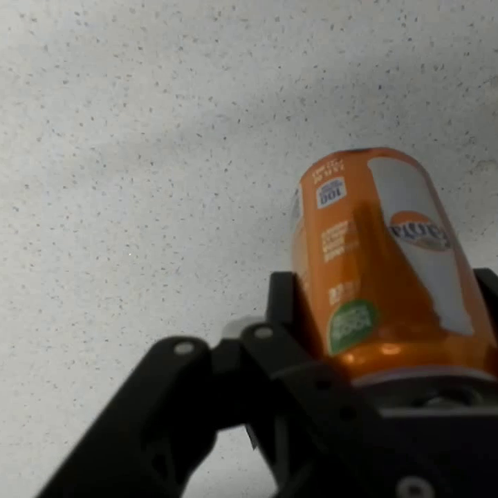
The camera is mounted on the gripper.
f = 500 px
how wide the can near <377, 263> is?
The breadth of the can near <377, 263> is about 0.049 m.
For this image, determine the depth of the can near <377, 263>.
The can near <377, 263> is at a depth of 0.135 m.
